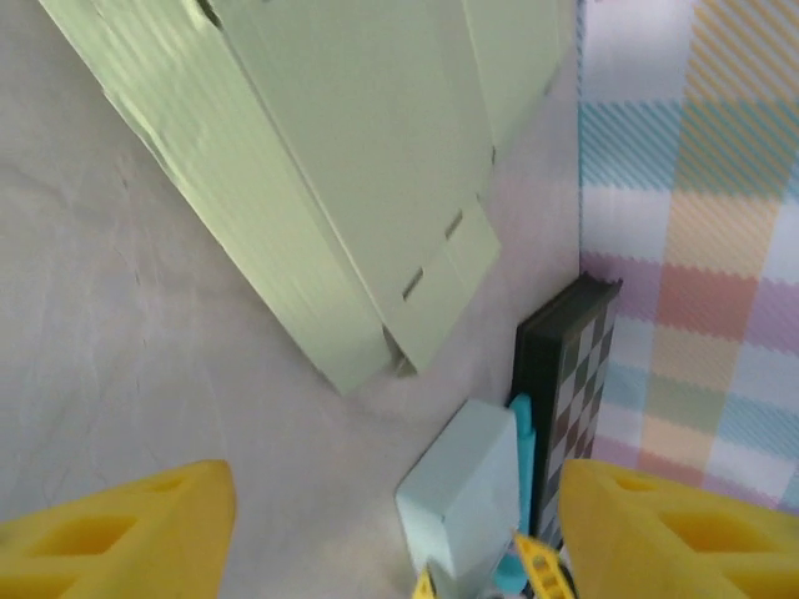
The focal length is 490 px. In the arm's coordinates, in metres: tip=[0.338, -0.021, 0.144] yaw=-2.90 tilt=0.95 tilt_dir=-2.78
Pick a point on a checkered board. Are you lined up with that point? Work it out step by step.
Checkered board: pixel (564, 340)
Spot straight below the gripper: (92, 333)
Offset right in the image ≈ 0.348 m
Offset up in the image ≈ -0.121 m
Image right, in the arm's axes = (cos(yaw), sin(yaw)) = (cos(-2.90), sin(-2.90)) = (-0.971, -0.239)
Image up, in the arm's axes = (-sin(yaw), cos(yaw)) = (0.239, -0.971)
Move = offset right × image right + offset up × image up = 0.348 × (-0.971, -0.239) + (-0.121) × (0.239, -0.971) = (-0.367, 0.034) m
New position = tip + move = (0.338, -0.021) + (-0.367, 0.034) = (-0.029, 0.013) m
Distance to move = √((-0.367)² + 0.034²) = 0.369 m
Lined up (within 0.02 m)? 0.369 ≥ 0.02, so no
